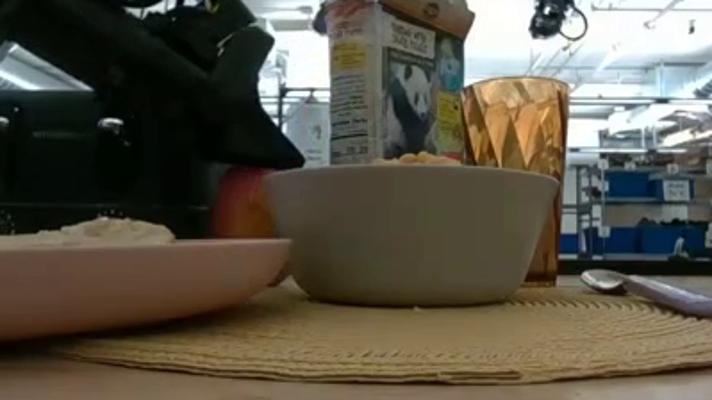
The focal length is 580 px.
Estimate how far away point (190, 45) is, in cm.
39.0
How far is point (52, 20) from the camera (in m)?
0.35
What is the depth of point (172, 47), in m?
0.38
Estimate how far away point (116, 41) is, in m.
0.36
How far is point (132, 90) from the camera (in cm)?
37.5
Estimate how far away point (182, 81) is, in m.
0.38
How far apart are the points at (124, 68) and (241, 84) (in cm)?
9.0
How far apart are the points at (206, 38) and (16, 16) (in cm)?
10.9
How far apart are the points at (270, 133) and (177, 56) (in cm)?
8.1
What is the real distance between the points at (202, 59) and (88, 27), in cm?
7.1
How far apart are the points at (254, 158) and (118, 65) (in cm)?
10.7
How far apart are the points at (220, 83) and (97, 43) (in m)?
0.10
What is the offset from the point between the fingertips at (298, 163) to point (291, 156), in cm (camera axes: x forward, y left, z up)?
-1.2, 0.3, 0.5
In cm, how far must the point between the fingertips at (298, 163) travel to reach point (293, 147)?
1.6
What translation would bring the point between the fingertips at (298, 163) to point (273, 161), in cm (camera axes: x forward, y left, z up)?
-2.0, 1.5, 0.1
